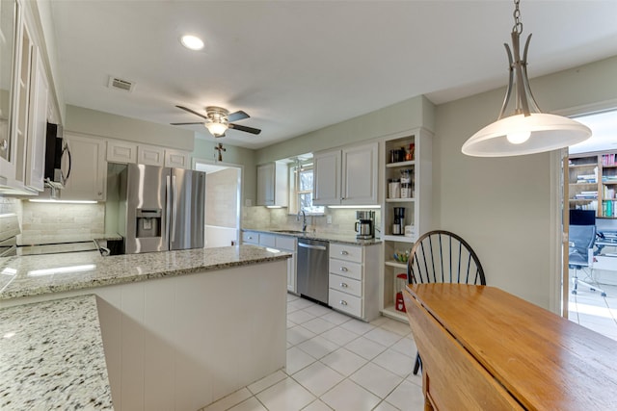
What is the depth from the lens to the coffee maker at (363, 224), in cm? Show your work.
Edges: (364, 210), (364, 239)
Actual span across the view ≈ 37.2 cm
Span in the image = 239 − 210 = 29 px
Focal length ≈ 260 px
Depth = focal length × actual span / span in the image = 260 × 37.2 / 29 = 333.5 cm
